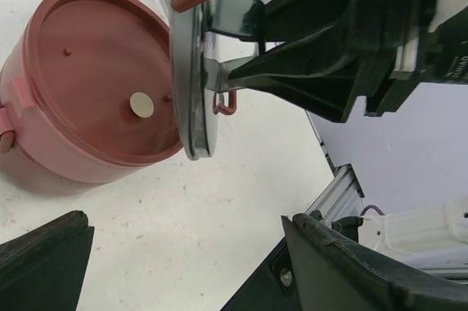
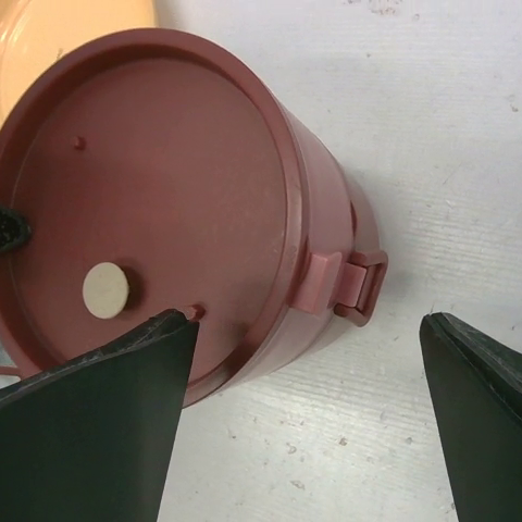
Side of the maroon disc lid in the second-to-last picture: left.
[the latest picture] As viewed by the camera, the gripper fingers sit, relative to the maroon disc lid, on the right.
